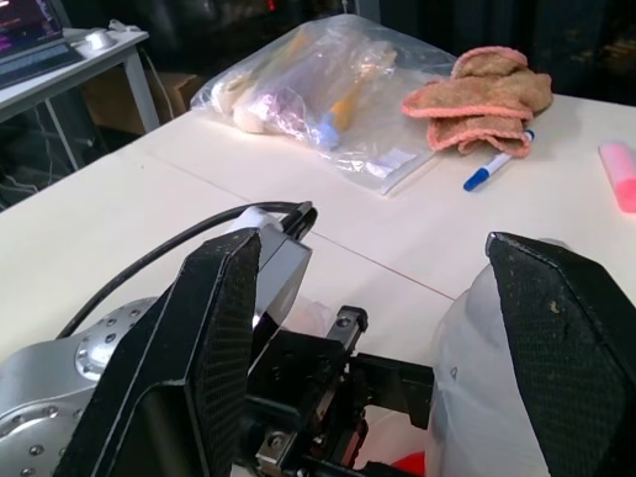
Tell me how far into the scene point (37, 438) sits, measured from the camera. Report lengths in centimetres.
around 19.3 cm

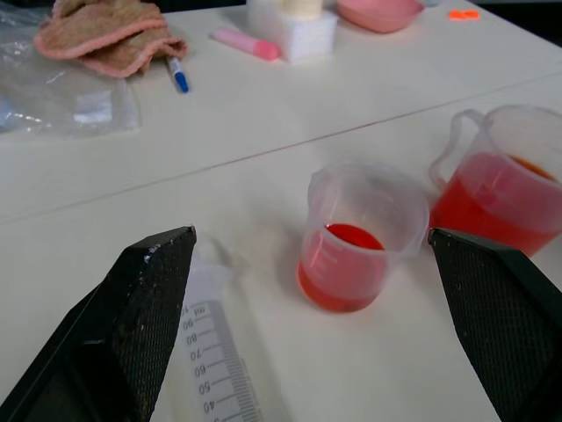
Tell me how far into the scene point (240, 322) sits, measured from the camera. Report lengths in centimetres.
around 24.3 cm

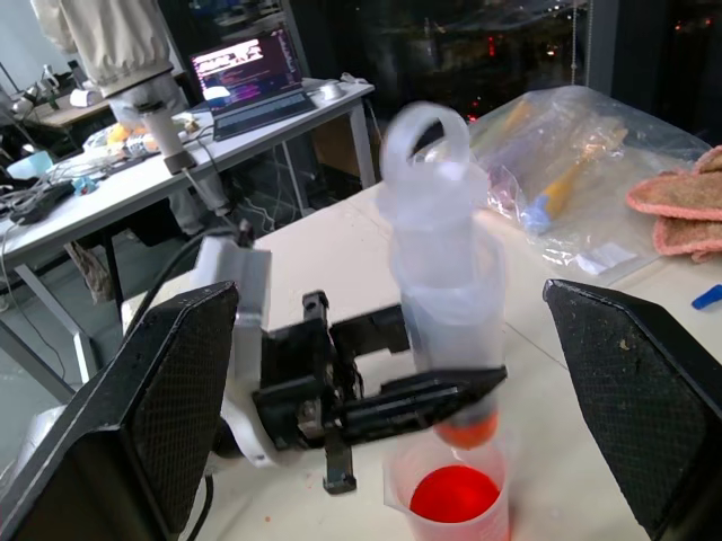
Tell me how far into the scene point (507, 200) sits, measured from the camera. Report lengths in centimetres.
around 56.8 cm

